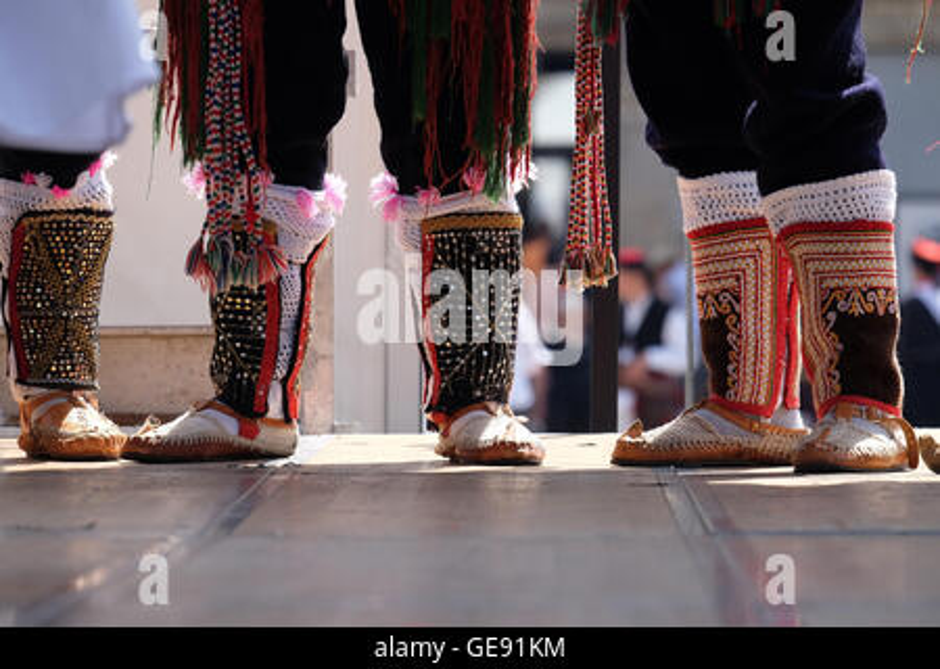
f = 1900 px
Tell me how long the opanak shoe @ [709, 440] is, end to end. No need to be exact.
0.3m
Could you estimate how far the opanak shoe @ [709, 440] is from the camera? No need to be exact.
2.7m
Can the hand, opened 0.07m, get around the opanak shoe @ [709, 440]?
nope
